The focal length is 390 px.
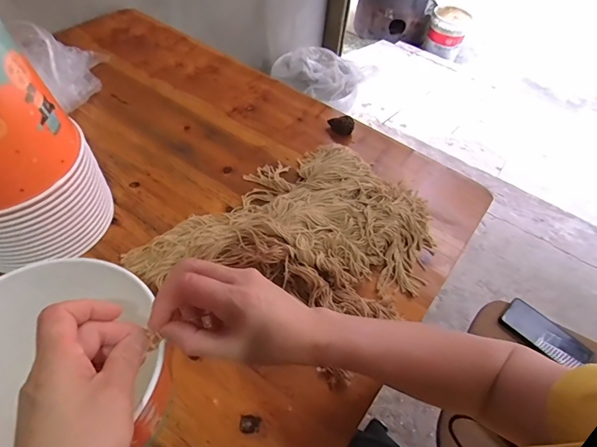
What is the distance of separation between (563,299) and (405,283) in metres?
1.111

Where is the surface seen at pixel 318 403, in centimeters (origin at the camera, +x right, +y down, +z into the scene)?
(2.1, 18.4, 39.8)

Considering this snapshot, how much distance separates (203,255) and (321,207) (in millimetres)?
159

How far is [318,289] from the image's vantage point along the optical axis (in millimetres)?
429

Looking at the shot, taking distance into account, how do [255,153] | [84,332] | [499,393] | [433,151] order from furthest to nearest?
[433,151] > [255,153] > [499,393] > [84,332]

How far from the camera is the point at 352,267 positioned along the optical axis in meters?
0.469

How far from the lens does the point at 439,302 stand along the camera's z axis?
4.116 ft

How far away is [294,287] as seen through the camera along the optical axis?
1.423 feet

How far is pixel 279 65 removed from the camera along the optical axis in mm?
1350

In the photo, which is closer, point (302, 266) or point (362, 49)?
point (302, 266)

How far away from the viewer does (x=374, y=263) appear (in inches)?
19.37

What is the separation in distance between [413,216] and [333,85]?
0.850 meters

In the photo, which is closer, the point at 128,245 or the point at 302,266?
the point at 302,266

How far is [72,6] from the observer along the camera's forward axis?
2.582 ft

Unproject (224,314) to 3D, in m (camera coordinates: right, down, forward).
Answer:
(-0.052, 0.064, 0.275)

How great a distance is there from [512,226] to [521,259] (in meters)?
0.160

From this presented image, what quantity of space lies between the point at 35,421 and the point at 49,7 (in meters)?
0.823

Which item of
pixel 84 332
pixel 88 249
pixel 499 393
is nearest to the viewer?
pixel 84 332

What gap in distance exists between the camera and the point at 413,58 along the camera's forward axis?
2634 mm

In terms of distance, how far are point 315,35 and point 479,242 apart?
3.174ft

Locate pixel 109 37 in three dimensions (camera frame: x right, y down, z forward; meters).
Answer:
(-0.381, -0.377, 0.788)

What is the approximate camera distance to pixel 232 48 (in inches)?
45.31

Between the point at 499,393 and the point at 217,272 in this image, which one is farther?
the point at 499,393
